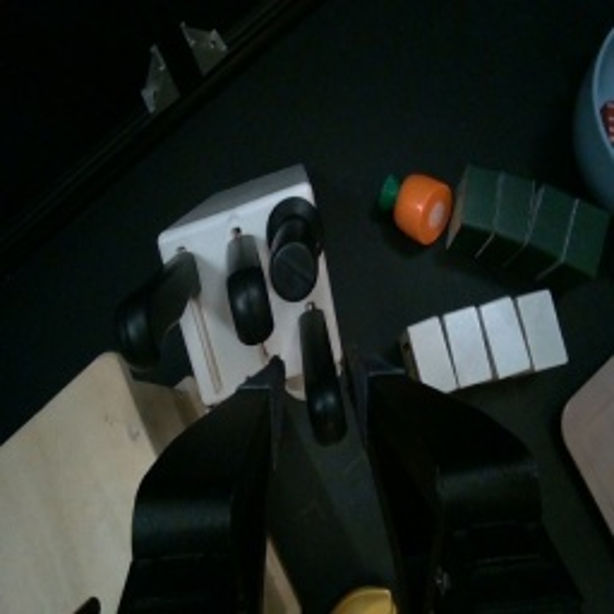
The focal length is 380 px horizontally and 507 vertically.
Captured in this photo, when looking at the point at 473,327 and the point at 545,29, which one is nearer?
the point at 473,327

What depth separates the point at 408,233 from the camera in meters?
0.275

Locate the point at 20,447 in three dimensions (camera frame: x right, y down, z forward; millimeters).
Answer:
(-134, 48, 173)

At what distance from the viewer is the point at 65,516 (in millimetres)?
166

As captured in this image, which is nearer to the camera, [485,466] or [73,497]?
[485,466]

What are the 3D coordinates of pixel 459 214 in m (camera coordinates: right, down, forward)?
(0.105, -0.050, 0.261)

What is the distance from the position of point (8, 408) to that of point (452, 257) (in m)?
0.362

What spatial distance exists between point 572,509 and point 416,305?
14.1cm

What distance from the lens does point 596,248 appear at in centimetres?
23.8

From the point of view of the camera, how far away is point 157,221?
1.022ft

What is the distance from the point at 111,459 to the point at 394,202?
21.7 centimetres

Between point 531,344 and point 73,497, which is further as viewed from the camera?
point 531,344

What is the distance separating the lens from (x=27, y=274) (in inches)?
12.56

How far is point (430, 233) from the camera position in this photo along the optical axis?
27.0 cm

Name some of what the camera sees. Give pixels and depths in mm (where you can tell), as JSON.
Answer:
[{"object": "white knife block", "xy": [229, 253]}, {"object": "paring knife", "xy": [315, 360]}, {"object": "wooden board", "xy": [73, 516], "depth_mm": 166}, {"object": "green block", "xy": [528, 217], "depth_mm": 245}]

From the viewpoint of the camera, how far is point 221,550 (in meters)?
0.069

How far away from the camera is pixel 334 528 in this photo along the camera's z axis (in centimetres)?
25.6

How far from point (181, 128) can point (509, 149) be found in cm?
26.8
